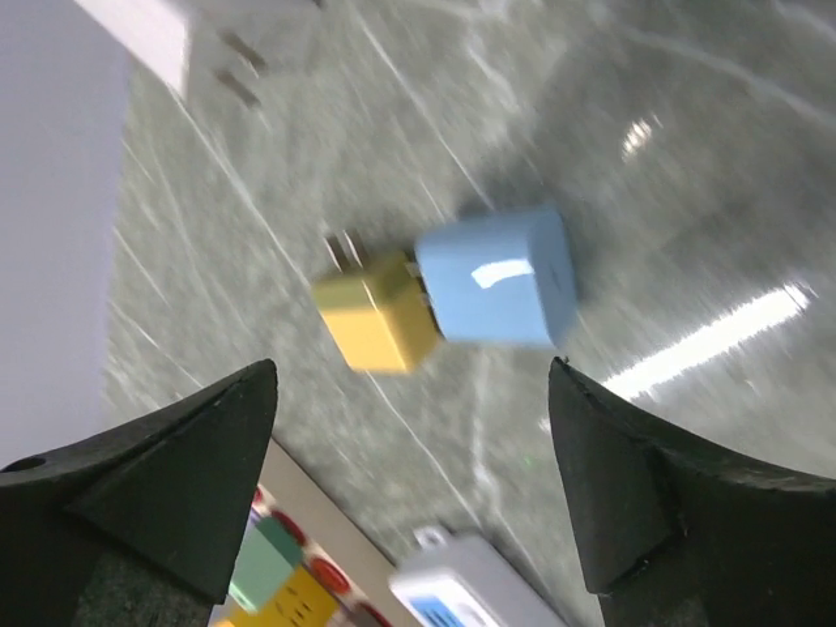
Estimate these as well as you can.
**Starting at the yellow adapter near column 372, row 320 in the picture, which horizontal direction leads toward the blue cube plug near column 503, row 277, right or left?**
Right.

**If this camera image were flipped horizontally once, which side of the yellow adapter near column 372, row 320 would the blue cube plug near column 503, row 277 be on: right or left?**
Left.

